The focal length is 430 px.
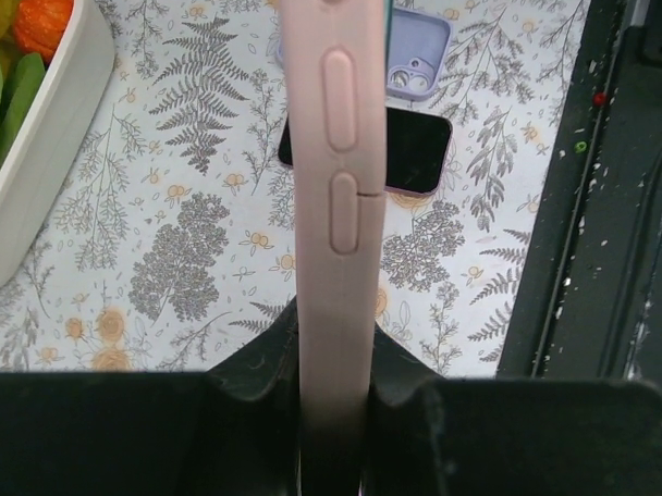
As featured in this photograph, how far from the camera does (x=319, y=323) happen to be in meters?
0.064

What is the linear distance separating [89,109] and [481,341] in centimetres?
42.2

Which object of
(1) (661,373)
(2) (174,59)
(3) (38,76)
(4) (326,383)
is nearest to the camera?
(4) (326,383)

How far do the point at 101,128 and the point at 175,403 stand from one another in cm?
46.6

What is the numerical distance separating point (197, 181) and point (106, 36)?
0.161 metres

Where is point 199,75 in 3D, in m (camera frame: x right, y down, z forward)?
(-0.128, -0.169, 0.414)

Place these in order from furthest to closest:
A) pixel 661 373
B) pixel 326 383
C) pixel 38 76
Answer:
1. pixel 38 76
2. pixel 661 373
3. pixel 326 383

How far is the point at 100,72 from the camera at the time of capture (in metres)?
0.404

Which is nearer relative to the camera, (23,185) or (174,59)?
(23,185)

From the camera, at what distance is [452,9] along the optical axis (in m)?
0.382

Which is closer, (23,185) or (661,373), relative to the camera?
(661,373)

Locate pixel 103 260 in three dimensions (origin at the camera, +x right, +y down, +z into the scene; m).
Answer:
(-0.221, 0.012, 0.412)

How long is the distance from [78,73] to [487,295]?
0.404 m

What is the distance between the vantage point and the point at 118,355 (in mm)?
401

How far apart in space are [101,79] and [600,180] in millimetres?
464

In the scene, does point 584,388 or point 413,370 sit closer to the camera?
point 584,388

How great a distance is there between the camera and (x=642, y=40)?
1.147ft

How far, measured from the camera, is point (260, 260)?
387 mm

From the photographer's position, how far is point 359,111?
51 millimetres

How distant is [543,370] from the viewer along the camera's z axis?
13.47 inches

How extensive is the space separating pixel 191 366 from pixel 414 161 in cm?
27.2

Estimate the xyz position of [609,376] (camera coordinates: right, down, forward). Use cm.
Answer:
(22.1, 10.3, 33.2)

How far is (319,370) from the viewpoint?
0.223 feet
